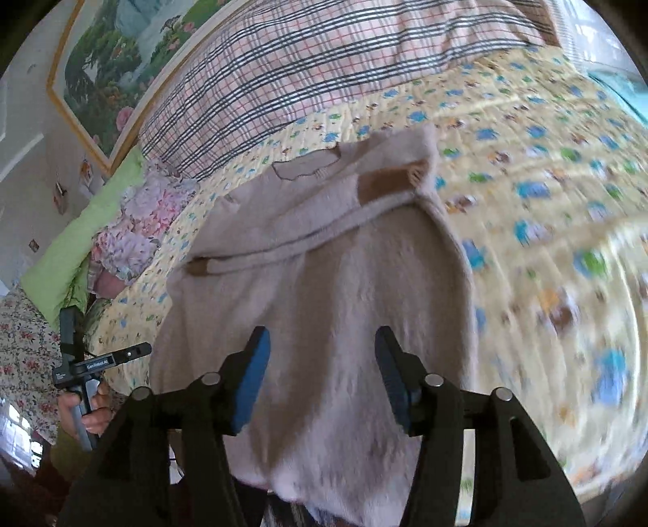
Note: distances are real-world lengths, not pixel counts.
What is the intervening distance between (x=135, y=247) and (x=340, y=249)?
2.438 ft

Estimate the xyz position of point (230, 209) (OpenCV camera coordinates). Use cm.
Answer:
(-17.8, -11.5, 46.0)

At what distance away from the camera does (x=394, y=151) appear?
0.975ft

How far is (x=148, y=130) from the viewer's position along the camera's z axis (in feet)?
2.098

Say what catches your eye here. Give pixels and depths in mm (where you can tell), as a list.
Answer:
- green pillow (81, 239)
- plaid pillow (304, 61): 434 mm
- framed painting (121, 53)

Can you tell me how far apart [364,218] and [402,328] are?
13.7cm

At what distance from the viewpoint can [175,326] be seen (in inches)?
12.71

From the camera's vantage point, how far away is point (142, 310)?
470 mm

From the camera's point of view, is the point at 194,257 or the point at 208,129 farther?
the point at 208,129

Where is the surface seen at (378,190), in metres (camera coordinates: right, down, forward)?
(0.058, -0.078, 0.238)

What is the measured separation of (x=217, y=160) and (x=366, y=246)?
2.294 feet

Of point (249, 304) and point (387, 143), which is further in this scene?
point (387, 143)

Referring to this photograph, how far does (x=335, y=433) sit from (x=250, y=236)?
0.265 m

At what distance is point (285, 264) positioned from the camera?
0.969 ft

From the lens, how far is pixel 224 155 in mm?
689

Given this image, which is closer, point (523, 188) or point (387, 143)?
point (523, 188)

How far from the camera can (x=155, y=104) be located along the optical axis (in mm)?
612

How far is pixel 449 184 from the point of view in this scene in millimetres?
225
